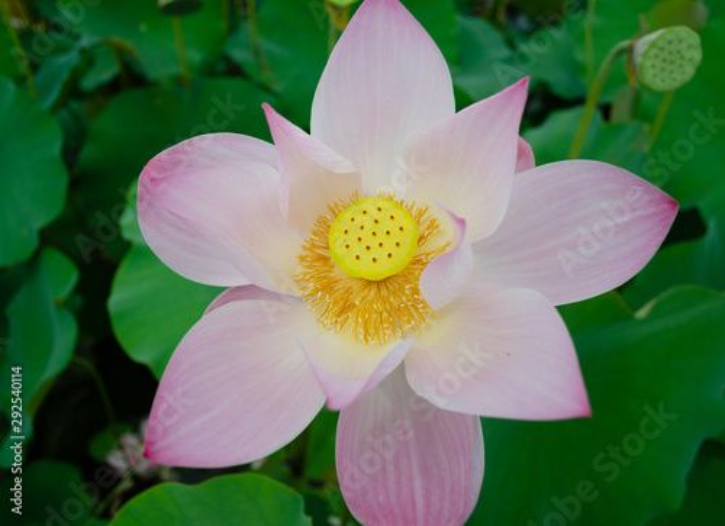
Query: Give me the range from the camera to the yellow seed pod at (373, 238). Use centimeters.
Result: Roughly 37.9 cm
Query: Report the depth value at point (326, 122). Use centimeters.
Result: Roughly 38.1 cm
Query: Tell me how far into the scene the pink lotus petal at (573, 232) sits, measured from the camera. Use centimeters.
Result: Roughly 36.2 cm
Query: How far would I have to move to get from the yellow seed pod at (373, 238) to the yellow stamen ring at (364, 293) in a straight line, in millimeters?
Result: Roughly 29 mm
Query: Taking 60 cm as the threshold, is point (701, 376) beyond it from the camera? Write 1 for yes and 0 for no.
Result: 0
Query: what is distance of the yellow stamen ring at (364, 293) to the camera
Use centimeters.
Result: Roughly 39.8 cm
